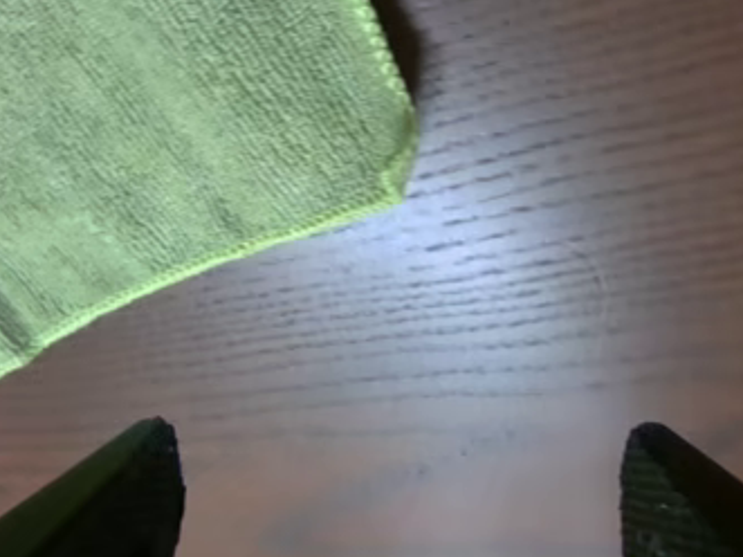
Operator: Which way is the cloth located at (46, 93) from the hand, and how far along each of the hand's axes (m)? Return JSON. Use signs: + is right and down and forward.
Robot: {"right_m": -0.08, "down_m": -0.02, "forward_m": 0.10}
